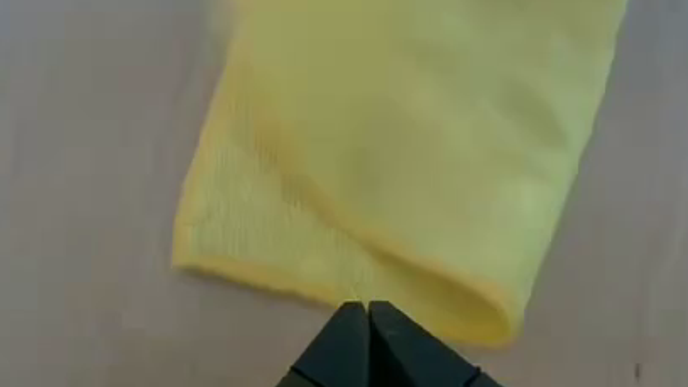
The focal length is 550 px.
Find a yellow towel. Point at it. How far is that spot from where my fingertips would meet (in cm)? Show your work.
Where the fingertips would meet: at (363, 336), depth ≈ 11.0 cm
Yellow towel: at (421, 39), depth ≈ 21.8 cm
Ahead = object depth - fingertip depth = 21.8 - 11.0 = 10.8 cm
Right of the fingertips ≈ 3.3 cm
Down from the fingertips ≈ -9.9 cm
Distance = √(ahead² + right² + down²) = √(10.8² + 3.3² + (-9.9)²) = 15.0 cm
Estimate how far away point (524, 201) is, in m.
0.202
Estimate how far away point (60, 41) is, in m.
0.195
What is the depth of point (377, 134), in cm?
20.7
